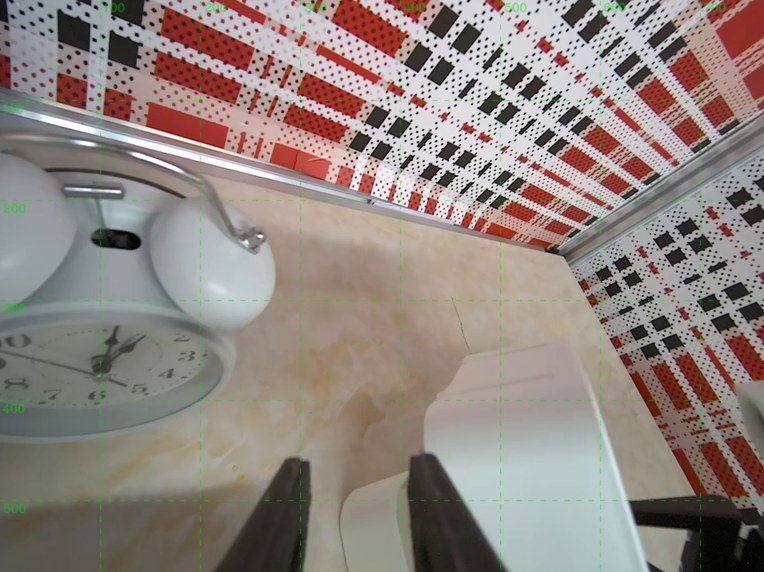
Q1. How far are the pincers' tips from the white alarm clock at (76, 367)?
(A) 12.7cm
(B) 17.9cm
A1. (A) 12.7cm

